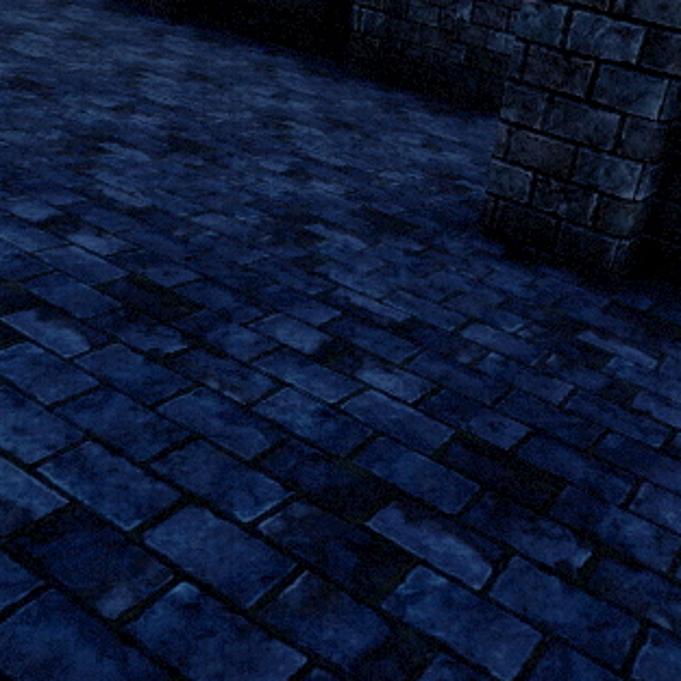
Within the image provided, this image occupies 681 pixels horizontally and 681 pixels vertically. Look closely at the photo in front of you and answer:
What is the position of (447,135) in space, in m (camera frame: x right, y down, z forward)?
(0.92, -1.66, 5.85)

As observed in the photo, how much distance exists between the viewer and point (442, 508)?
1.86m

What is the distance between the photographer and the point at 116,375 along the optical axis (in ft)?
7.62

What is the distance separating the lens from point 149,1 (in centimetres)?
984

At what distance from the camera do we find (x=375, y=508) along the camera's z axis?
72.7 inches

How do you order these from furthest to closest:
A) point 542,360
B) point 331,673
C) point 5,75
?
point 5,75 > point 542,360 > point 331,673

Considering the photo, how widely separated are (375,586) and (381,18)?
6989mm

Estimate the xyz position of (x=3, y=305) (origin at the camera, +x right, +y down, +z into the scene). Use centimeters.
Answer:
(-111, -10, 265)

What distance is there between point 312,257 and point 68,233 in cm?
100

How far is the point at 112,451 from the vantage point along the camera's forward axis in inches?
78.5

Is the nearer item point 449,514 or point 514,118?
point 449,514

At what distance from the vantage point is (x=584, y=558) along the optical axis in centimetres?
171

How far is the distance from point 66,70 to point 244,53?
2394 millimetres

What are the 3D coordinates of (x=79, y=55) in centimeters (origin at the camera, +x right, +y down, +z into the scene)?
(-205, -230, 653)

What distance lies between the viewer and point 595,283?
340cm

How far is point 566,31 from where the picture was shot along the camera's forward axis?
127 inches

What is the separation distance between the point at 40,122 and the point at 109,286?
2.25 metres

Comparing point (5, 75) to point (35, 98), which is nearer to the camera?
point (35, 98)

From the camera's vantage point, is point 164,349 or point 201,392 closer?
point 201,392

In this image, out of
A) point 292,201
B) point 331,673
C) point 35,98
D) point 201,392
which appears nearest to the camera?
point 331,673

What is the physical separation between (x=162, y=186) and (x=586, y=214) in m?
2.18

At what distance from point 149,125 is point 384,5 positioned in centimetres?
359

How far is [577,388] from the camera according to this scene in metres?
2.48
